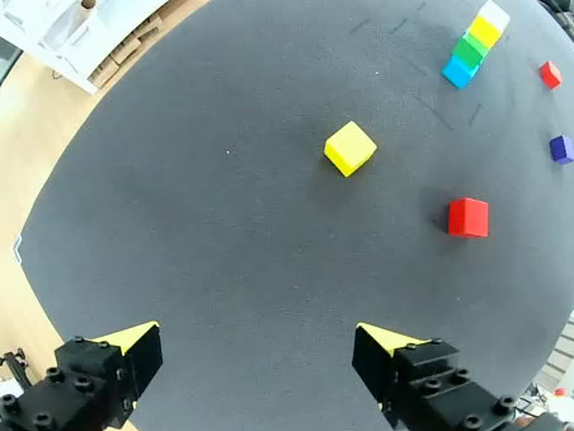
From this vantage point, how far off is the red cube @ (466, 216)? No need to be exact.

194 millimeters

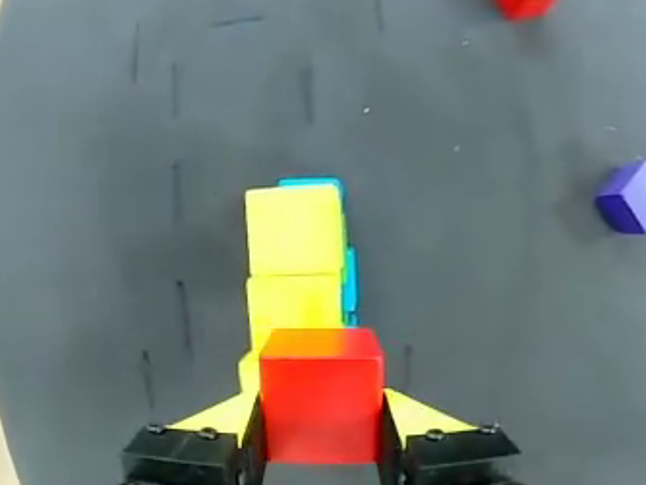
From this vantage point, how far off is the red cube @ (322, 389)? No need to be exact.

104 millimeters

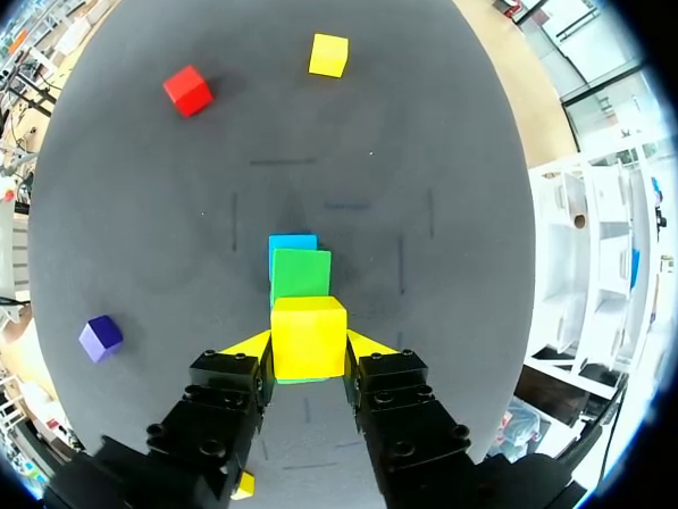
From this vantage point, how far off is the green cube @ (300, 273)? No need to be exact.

118 millimeters

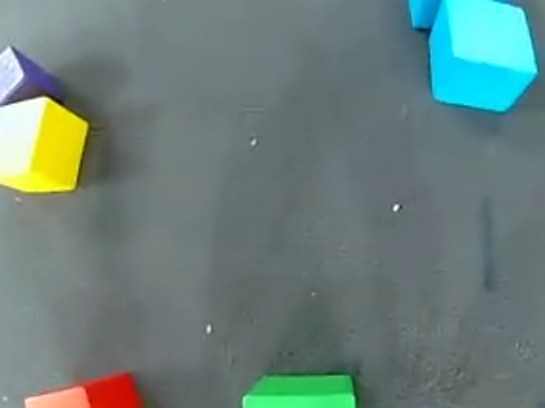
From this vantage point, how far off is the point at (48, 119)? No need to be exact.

134 millimeters

